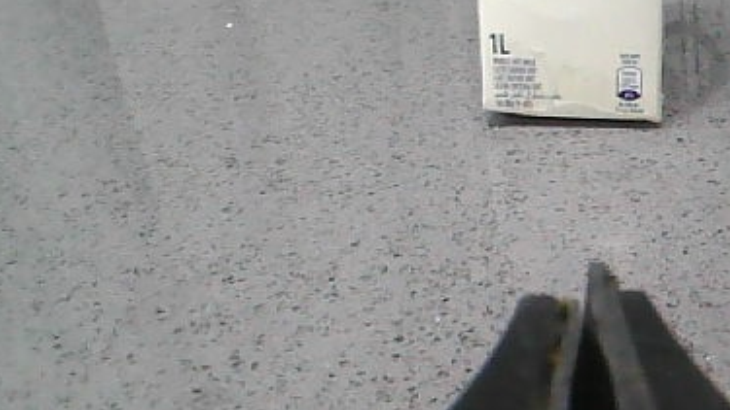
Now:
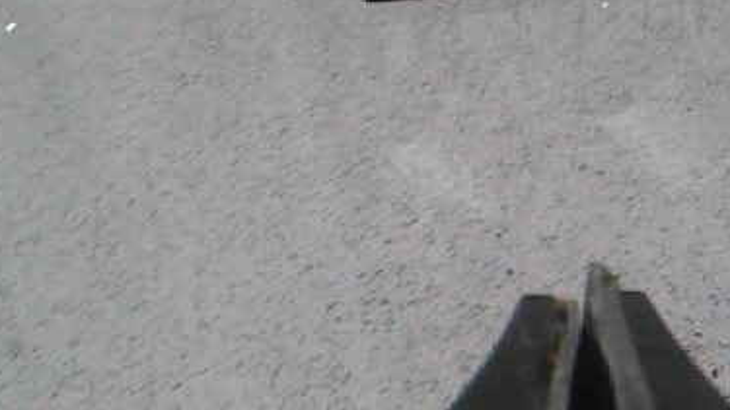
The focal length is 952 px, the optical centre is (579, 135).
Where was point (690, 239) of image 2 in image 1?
out of view
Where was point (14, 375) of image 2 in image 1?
[225, 177]
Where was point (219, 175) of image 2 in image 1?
[410, 65]
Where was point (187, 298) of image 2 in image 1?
[378, 139]
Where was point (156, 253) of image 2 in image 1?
[353, 110]
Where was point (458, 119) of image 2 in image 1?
hidden
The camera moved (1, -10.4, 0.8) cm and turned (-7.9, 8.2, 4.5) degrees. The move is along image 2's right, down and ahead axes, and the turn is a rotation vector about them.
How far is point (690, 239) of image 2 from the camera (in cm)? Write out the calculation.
Same point in image 1: out of view, so can't triangulate
Estimated depth ≈ 38.4 cm
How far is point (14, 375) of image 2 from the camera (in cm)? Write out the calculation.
Same point in image 1: (225, 177)
Lens distortion: small
Corrected for the turn = (225, 177) rotated by (7.9, -8.2, -4.5) degrees = (59, 79)
Shift in y = 79 - 375 = -296 px
Pixels from centre = 79 - 135 = -56 px
Depth = (focal length * move down - pixels from centre * move ahead) / shift = (952 * (-10.4) - (-56) * 0.8) / (-296) = (-9900.8 - (-44.8)) / (-296) = -9856 / (-296) = 33.3 cm
